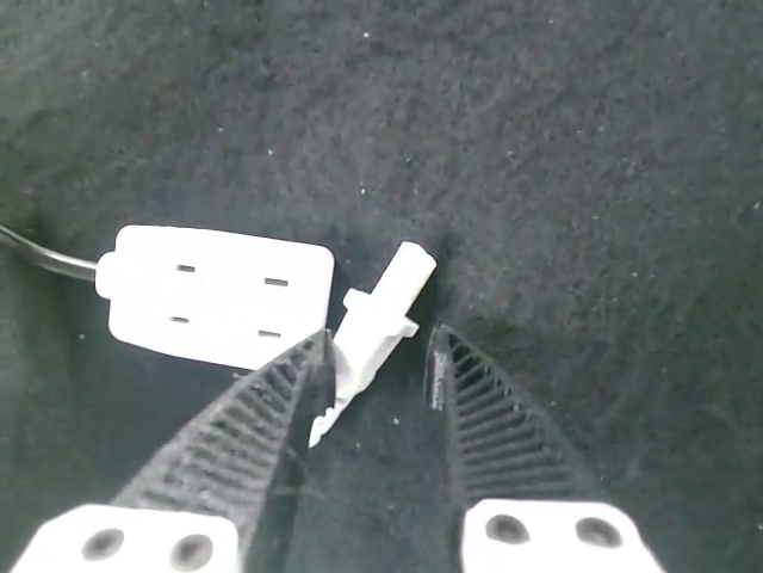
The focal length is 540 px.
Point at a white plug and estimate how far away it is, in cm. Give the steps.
Location: (218, 297)
Edge pixels: (96, 279), (326, 313)
Size in pixels = √((326 - 96)² + (313 - 279)²) = 232 px
Physical size ≈ 5.8 cm
Depth = focal length × physical size / size in pixels = 540 × 5.8 / 232 = 13.5 cm
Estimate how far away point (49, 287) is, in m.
0.152
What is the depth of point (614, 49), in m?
0.129
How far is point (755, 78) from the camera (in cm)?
12.5
